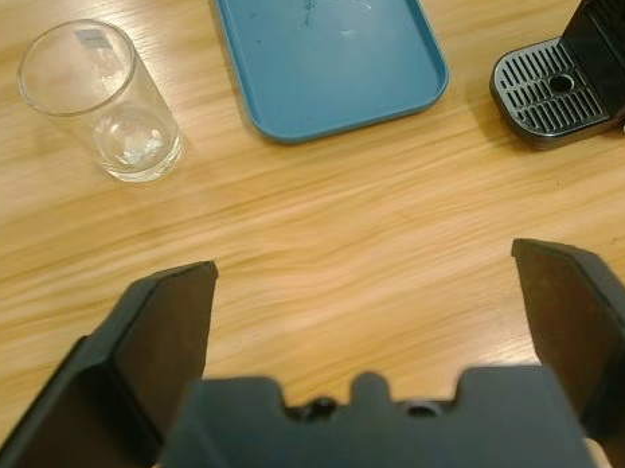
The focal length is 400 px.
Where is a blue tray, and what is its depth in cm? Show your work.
Position in the image: (323, 31)
Opposite edges: (226, 50), (418, 2)
Apparent size = √((418 - 226)² + (50 - 2)²) = 198 px
Real size ≈ 17.3 cm
Depth = focal length × real size / apparent size = 400 × 17.3 / 198 = 34.9 cm
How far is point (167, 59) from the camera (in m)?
0.34
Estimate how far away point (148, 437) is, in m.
0.09
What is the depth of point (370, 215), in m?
0.31
